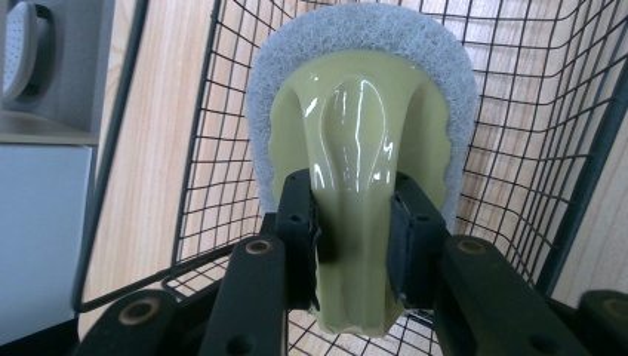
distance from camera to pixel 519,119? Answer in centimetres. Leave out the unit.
16
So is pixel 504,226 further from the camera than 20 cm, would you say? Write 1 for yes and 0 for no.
0
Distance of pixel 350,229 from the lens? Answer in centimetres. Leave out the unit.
9
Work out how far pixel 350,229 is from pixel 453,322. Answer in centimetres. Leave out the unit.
3
